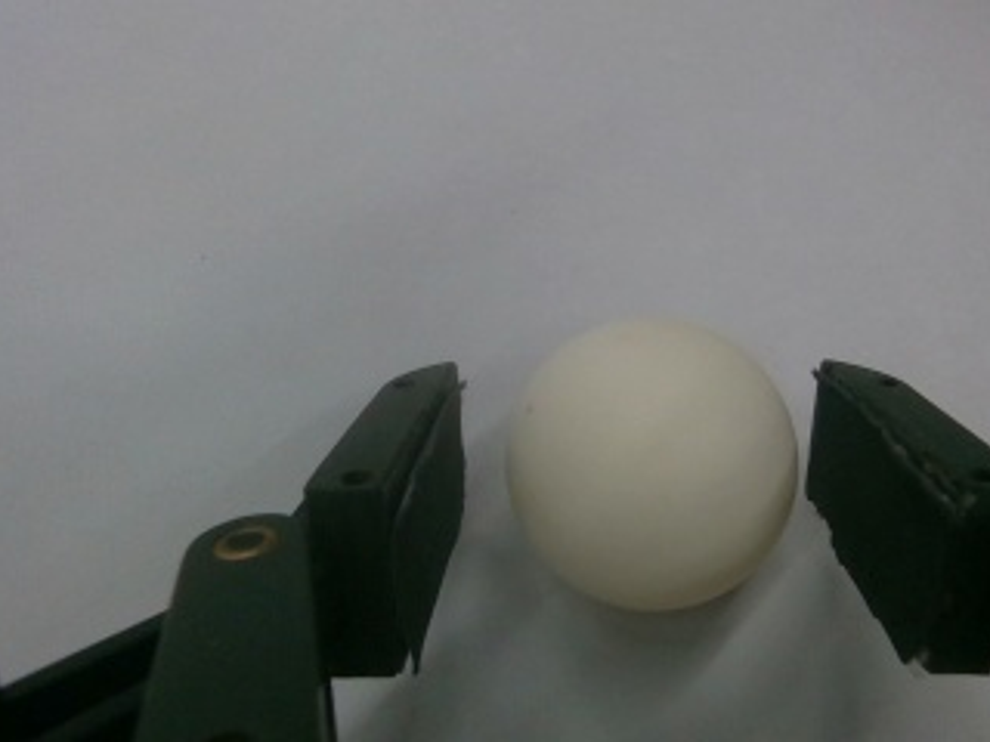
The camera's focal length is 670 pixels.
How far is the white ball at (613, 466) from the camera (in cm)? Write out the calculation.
Real size ≈ 3.4 cm
Endpoints: (508, 466), (796, 466)
Apparent size = 796 − 508 = 288 px
Depth = focal length × real size / apparent size = 670 × 3.4 / 288 = 7.9 cm
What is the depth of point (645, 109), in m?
0.163
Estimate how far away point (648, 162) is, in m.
0.154
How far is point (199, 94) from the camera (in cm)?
15.3
